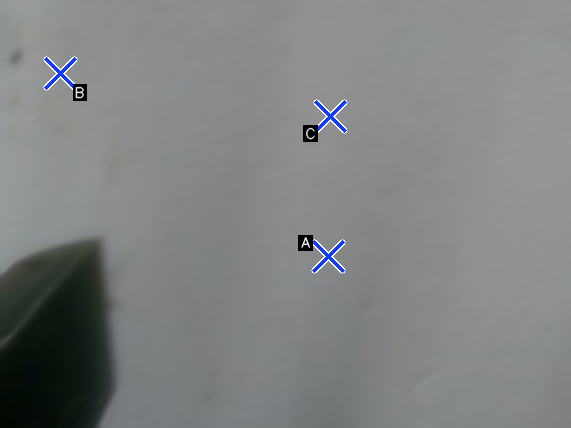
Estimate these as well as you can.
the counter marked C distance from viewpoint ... 20 cm
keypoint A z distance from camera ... 20 cm
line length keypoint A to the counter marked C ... 4 cm
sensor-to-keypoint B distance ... 21 cm
